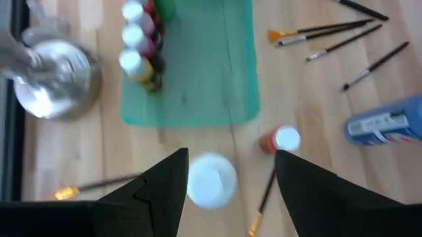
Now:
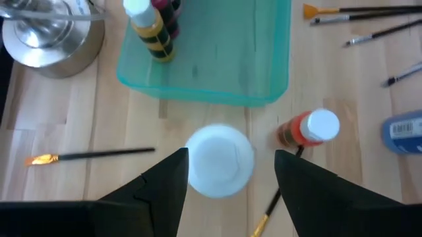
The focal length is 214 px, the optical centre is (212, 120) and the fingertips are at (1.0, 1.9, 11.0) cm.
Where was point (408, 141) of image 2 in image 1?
[362, 137]
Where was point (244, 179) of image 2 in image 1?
[231, 190]
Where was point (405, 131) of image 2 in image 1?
[358, 130]
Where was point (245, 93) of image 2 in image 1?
[228, 114]
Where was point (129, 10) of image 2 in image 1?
[124, 66]
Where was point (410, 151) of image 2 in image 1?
[366, 144]
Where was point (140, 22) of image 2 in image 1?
[134, 73]
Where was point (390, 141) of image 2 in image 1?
[350, 137]
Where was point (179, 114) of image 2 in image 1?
[176, 138]
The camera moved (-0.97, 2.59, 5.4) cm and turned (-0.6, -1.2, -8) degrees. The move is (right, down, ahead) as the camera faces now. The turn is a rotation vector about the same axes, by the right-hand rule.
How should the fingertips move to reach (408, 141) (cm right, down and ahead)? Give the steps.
Match in image 1: (362, 137)
Lens distortion: small
With the camera's turn undone = (362, 137) rotated by (0.6, 1.2, 8) degrees = (365, 156)
Shift in x = 365 - 408 = -43 px
Pixels from centre = 365 - 212 = 153 px
Depth = (focal length · move right - pixels from centre · move ahead) / shift = (214 · (-0.97) - 153 · 5.4) / (-43) = (-207.58 - 826.2) / (-43) = -1033.78 / (-43) = 24.0 cm
Right of the camera ≈ 22.2 cm
Down from the camera ≈ 2.4 cm
From the fingertips = (right, down, depth) - fingertips = (22.2, 2.4, 24.0) - (1.0, 1.9, 11.0) = (21.2, 0.5, 13.0) cm
Would the fingertips close on that exact spot? no
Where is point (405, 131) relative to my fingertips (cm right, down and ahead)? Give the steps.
Match in image 1: (358, 130)
Lens distortion: small
With the camera's turn undone = (358, 130) rotated by (0.6, 1.2, 8) degrees = (362, 149)
Shift in x = 362 - 405 = -43 px
Pixels from centre = 362 - 212 = 150 px
Depth = (focal length · move right - pixels from centre · move ahead) / shift = (214 · (-0.97) - 150 · 5.4) / (-43) = (-207.58 - 810) / (-43) = -1017.58 / (-43) = 23.7 cm
Right of the camera ≈ 21.7 cm
Down from the camera ≈ 1.3 cm
From the fingertips = (right, down, depth) - fingertips = (21.7, 1.3, 23.7) - (1.0, 1.9, 11.0) = (20.7, -0.6, 12.7) cm
Would the fingertips close on that exact spot? no
